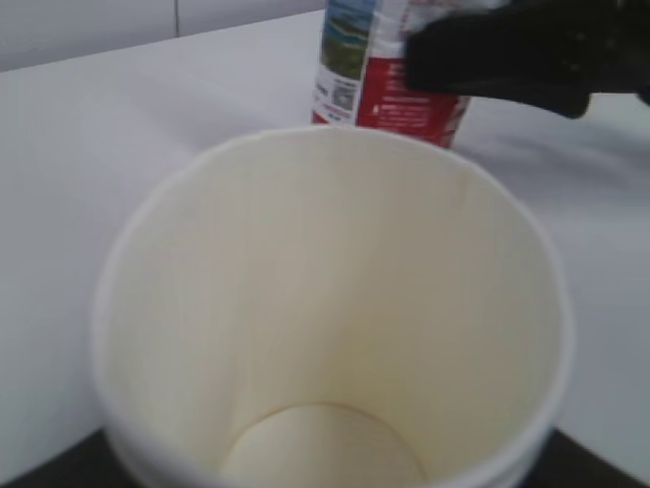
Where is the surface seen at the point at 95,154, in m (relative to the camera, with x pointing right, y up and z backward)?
(-0.123, 0.039, -0.269)

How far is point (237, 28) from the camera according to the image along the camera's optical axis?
473mm

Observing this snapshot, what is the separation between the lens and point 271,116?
33.1cm

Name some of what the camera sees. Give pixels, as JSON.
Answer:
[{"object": "cup", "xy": [335, 304]}]

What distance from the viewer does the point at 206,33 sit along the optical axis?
0.455 metres

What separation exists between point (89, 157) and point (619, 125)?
0.378 meters

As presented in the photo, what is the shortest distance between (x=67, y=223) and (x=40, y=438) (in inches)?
4.10

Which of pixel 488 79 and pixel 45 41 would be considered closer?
pixel 488 79

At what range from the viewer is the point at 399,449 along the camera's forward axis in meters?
0.147

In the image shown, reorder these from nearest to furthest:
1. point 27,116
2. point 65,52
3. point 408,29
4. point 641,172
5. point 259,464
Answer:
point 259,464
point 408,29
point 27,116
point 641,172
point 65,52

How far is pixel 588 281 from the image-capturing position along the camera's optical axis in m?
0.229

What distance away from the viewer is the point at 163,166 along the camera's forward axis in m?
0.268

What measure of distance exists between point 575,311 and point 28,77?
1.162ft

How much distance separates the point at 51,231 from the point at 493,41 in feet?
0.658

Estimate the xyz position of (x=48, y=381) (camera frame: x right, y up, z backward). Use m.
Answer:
(-0.087, -0.048, -0.158)

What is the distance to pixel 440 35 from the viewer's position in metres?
0.206

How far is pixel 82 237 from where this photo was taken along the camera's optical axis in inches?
8.45

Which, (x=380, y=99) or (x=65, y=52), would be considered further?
(x=65, y=52)
